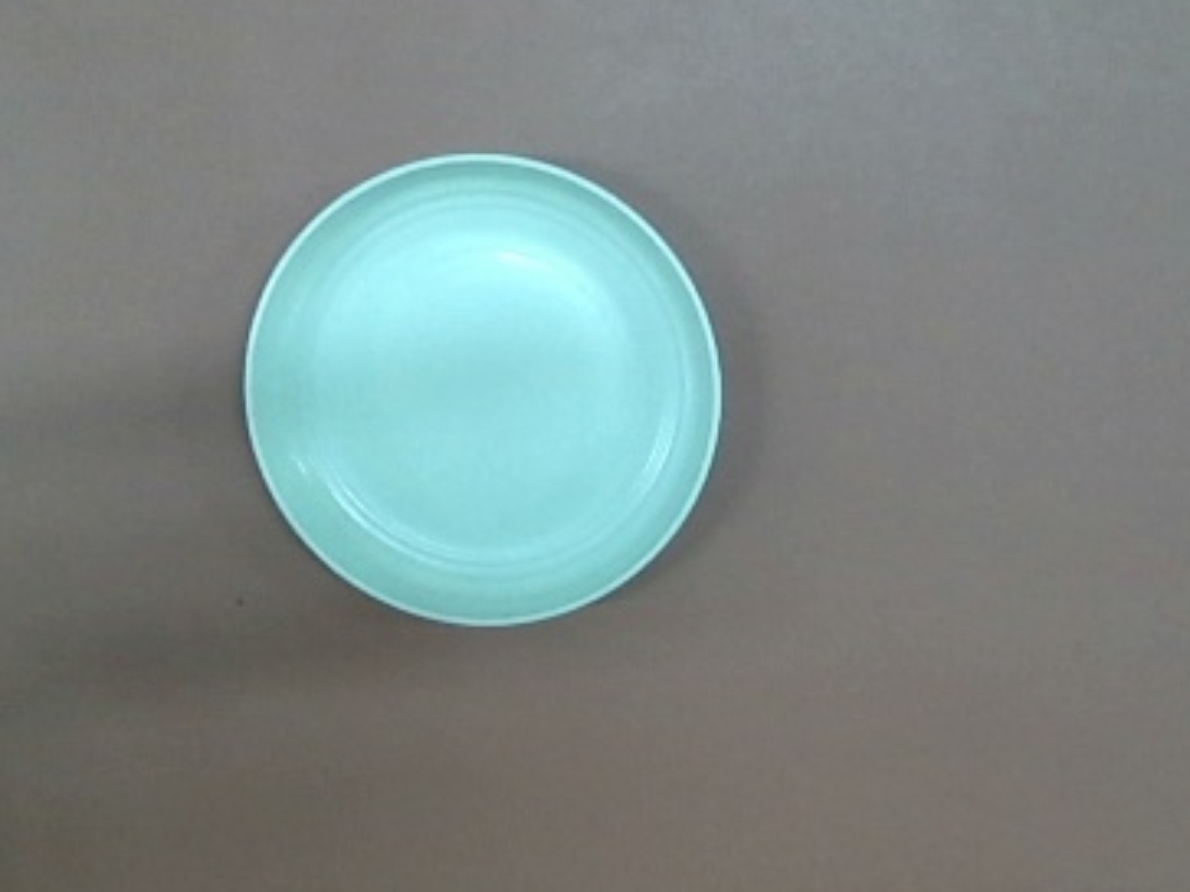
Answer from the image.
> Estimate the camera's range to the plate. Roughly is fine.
It's about 54 cm away.
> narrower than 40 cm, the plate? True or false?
true
